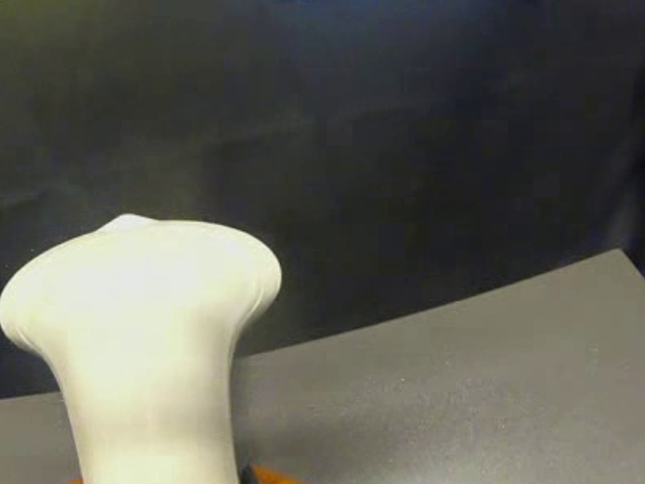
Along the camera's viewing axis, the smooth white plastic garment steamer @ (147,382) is 12 cm out.
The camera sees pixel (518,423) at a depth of 17 cm.
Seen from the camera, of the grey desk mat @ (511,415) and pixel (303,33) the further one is pixel (303,33).
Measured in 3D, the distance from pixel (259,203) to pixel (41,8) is 36 cm.
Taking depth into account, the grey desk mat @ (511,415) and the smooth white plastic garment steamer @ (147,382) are 13 cm apart.
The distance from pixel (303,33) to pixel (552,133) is 40 cm.
